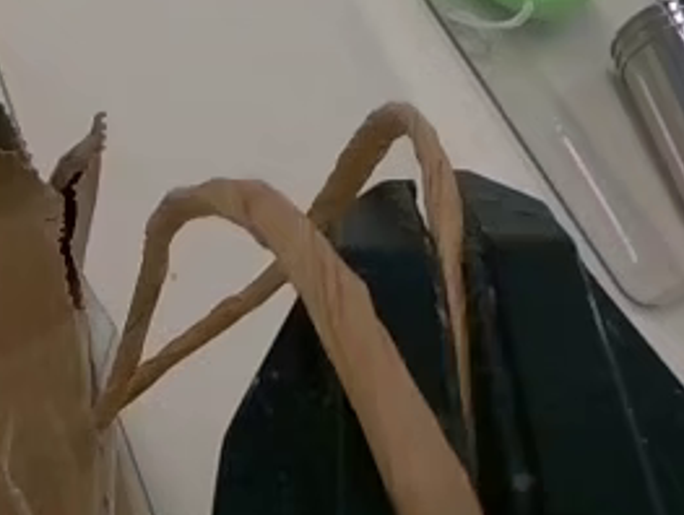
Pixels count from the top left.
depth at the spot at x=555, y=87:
19 inches
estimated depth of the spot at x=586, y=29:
20 inches
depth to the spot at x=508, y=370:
3 inches
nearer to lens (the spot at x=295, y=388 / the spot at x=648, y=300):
the spot at x=295, y=388
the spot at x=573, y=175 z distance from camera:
18 inches
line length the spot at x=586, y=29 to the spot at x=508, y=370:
18 inches
